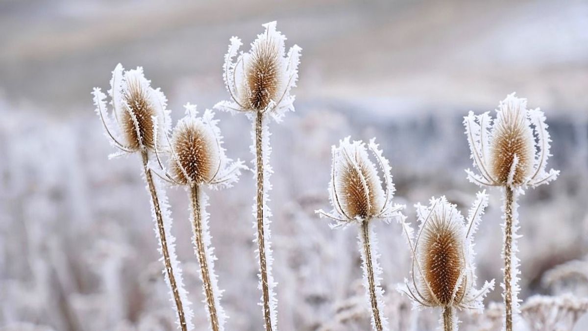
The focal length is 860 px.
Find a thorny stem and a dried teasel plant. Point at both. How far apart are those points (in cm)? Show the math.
Thorny stem: pixel (203, 257), depth ≈ 62.4 cm
Dried teasel plant: pixel (144, 139), depth ≈ 63.2 cm
Offset across the image ≈ 9.6 cm
Depth offset = 63.2 - 62.4 = 0.8 cm
Straight-line distance = √(offset across the image² + depth offset²) = √(9.6² + 0.8²) = 9.6 cm
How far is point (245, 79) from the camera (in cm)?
61.2
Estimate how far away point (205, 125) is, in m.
0.631
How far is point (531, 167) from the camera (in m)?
0.599
